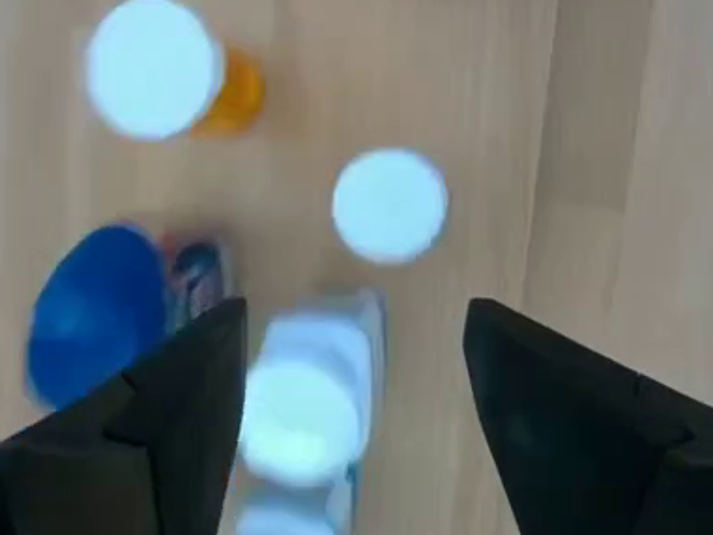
**Question:** how far away is the small white-capped bottle at (390,204) from the camera in this shot
[1] 179 millimeters [2] 315 millimeters [3] 972 millimeters [4] 553 millimeters
**Answer:** 1

**Question:** Is the small white-capped bottle at (390,204)'s width bigger than 80 millimeters?
[1] Yes [2] No
**Answer:** 2

**Question:** How far apart are the blue-capped bottle at (94,328) and the small white-capped bottle at (390,204) in real space, point to point?
[1] 97 millimeters [2] 53 millimeters [3] 29 millimeters [4] 16 millimeters
**Answer:** 1

**Question:** the depth at the blue-capped bottle at (94,328)?
[1] 29 millimeters [2] 99 millimeters [3] 183 millimeters [4] 54 millimeters
**Answer:** 3

